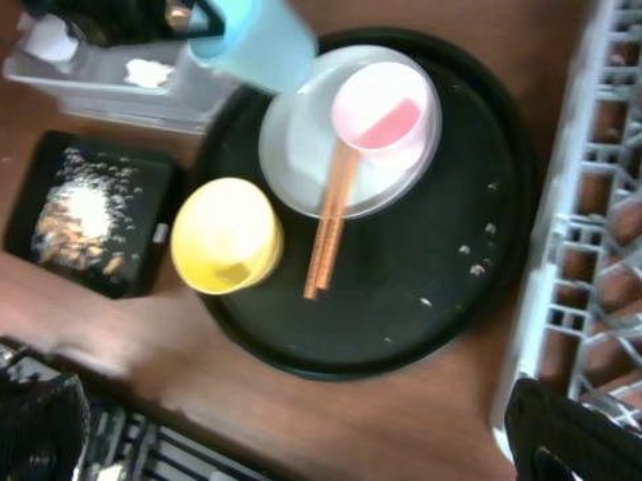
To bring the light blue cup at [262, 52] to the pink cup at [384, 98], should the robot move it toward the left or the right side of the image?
Right.
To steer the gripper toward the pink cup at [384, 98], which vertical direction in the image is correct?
Up.
